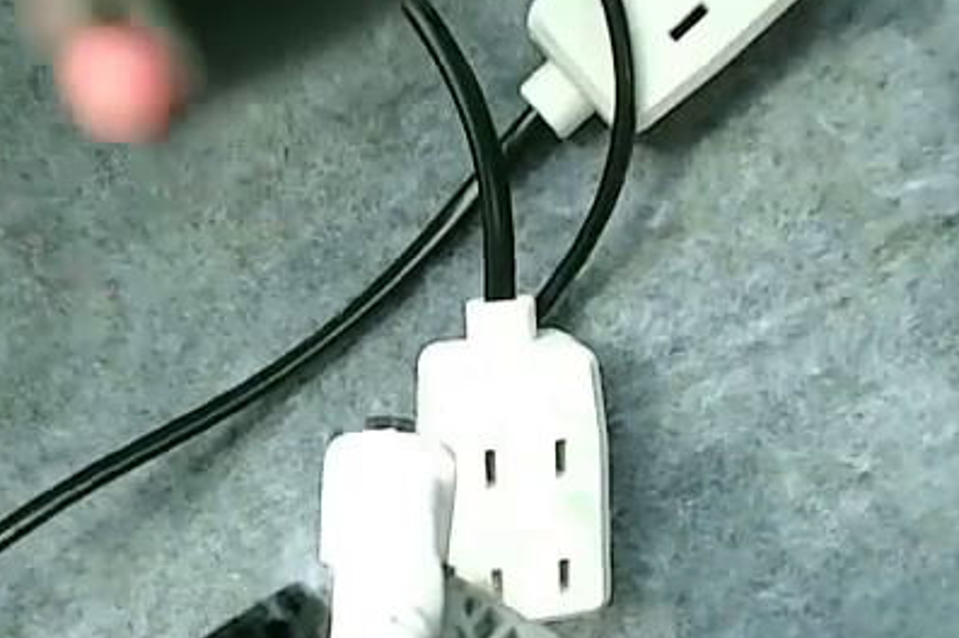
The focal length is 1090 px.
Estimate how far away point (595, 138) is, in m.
0.193
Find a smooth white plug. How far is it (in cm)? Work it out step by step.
Location: (382, 561)
Endpoints: (329, 612), (440, 612)
Size in pixels = 440 − 329 = 111 px
True size ≈ 1.3 cm
Depth = focal length × true size ÷ size in pixels = 1090 × 1.3 ÷ 111 = 12.8 cm
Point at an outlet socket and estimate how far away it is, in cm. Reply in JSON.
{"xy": [522, 479], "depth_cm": 18.6}
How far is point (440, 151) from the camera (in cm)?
19.6
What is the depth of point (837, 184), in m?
0.190
